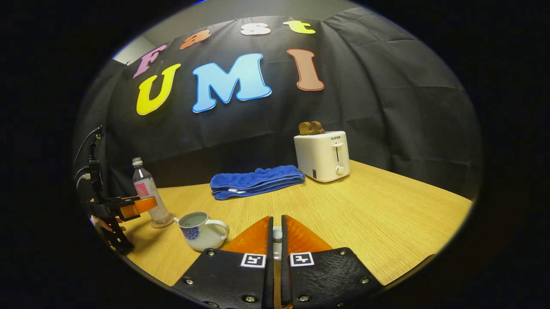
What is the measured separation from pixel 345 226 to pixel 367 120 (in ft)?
1.990

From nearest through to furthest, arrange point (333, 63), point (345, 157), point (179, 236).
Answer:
point (179, 236), point (345, 157), point (333, 63)

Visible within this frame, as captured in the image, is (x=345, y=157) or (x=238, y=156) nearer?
(x=345, y=157)

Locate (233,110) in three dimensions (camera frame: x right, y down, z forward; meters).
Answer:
(-0.195, -0.243, 0.565)

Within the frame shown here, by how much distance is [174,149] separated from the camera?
553mm

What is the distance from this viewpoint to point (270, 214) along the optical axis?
28.5 centimetres

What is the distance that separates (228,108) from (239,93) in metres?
0.094

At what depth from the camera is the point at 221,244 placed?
177 millimetres

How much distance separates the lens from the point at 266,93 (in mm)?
564

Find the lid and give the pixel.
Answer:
(277,234)

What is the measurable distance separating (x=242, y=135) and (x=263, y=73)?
14.43 inches

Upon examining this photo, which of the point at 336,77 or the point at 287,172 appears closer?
the point at 287,172

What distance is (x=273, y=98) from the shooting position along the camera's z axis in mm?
578

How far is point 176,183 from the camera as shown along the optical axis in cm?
58.7

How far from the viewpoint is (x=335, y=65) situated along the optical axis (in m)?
0.565

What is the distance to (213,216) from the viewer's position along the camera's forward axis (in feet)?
0.973

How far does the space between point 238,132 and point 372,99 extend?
68.6 cm

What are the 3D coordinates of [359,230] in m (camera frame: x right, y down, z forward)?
(0.136, 0.133, 0.164)
